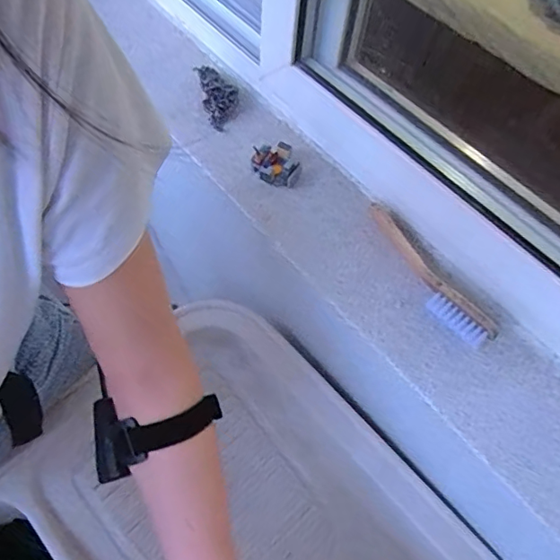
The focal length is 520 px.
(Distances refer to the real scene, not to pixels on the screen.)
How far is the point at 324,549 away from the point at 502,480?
0.893 feet

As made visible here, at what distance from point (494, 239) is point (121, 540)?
54.6cm

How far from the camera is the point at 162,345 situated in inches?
15.50

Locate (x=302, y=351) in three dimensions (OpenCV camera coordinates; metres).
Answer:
(0.031, 0.095, 0.693)

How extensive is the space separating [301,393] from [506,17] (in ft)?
4.497

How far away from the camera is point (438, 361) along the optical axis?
54.9cm

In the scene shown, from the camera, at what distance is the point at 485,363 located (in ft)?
1.806

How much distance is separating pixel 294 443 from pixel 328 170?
362mm

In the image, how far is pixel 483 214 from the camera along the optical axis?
51.7 cm

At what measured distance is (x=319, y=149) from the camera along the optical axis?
0.681 meters

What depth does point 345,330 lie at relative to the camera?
0.591 m

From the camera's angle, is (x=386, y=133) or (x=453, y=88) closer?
(x=386, y=133)

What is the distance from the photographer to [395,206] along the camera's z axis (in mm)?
625

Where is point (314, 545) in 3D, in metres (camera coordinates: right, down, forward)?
(0.044, 0.340, 0.665)

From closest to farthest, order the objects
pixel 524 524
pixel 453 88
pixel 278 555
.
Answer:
pixel 524 524
pixel 278 555
pixel 453 88

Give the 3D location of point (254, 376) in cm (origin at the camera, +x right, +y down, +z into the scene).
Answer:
(-3.5, 13.0, 70.1)

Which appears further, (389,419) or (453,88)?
(453,88)

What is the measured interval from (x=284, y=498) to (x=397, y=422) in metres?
0.191

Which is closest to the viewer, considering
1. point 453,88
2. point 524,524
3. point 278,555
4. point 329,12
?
point 524,524

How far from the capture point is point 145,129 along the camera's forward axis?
32.0 cm

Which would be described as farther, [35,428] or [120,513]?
[120,513]

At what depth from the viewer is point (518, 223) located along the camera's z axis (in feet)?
1.700

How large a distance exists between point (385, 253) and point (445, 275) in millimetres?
78
